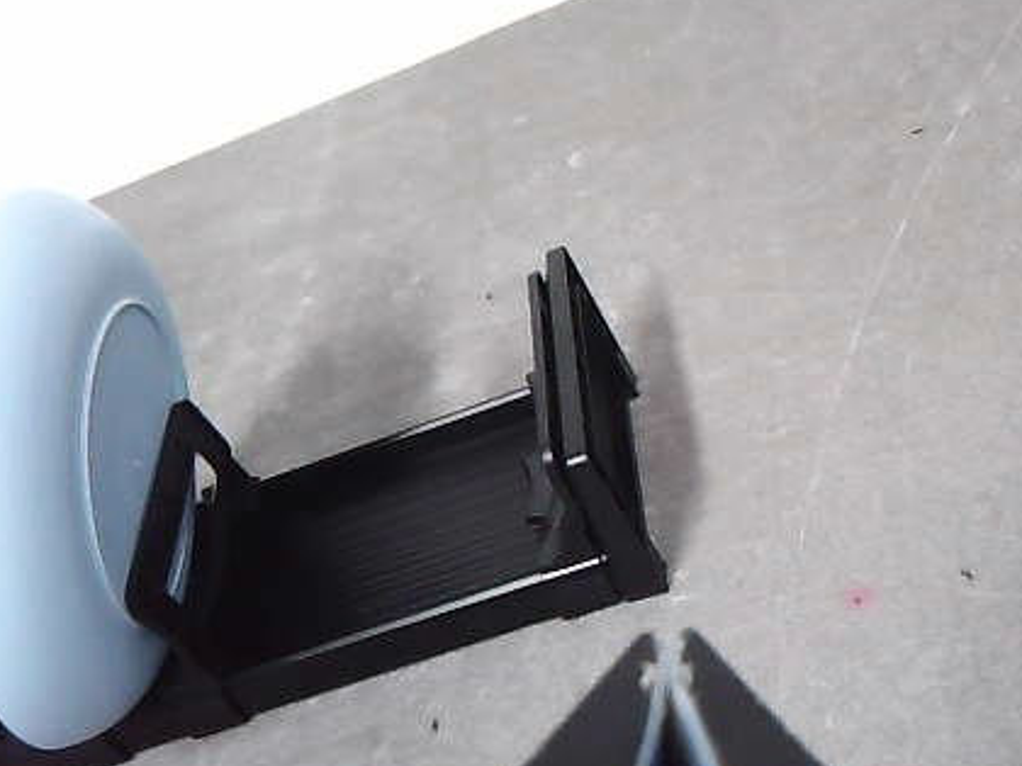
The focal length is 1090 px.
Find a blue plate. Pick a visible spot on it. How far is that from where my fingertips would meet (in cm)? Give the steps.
Where the fingertips would meet: pixel (668, 660), depth ~ 13.4 cm
Blue plate: pixel (45, 468), depth ~ 32.7 cm
Ahead = object depth - fingertip depth = 32.7 - 13.4 = 19.3 cm
Right of the fingertips ~ -18.5 cm
Down from the fingertips ~ -2.0 cm
Distance = sqrt(ahead**2 + right**2 + down**2) = sqrt(19.3**2 + (-18.5)**2 + (-2.0)**2) = 26.8 cm
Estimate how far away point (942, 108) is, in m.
0.531
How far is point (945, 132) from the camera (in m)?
0.517
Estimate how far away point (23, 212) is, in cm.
34.9
